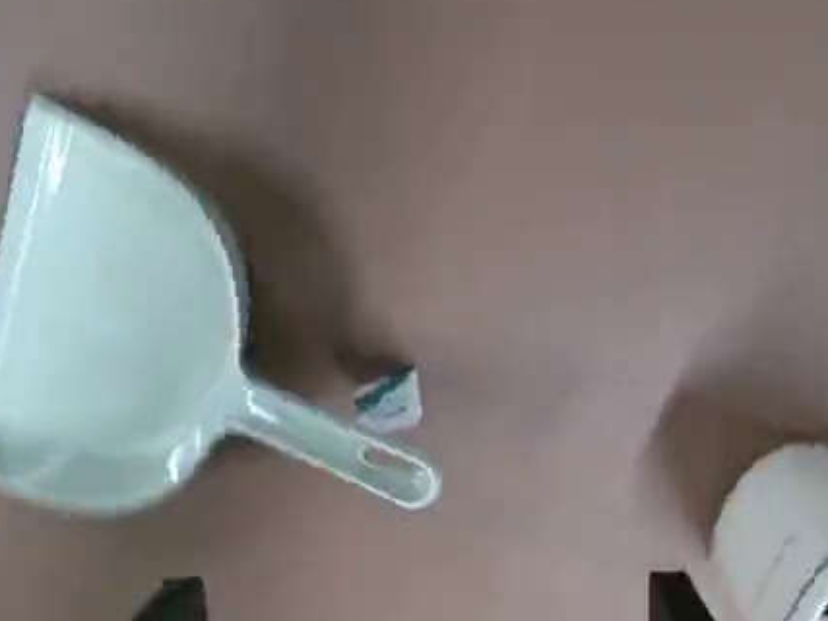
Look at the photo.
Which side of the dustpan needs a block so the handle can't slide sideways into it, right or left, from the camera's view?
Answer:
right
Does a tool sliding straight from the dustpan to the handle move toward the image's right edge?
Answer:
yes
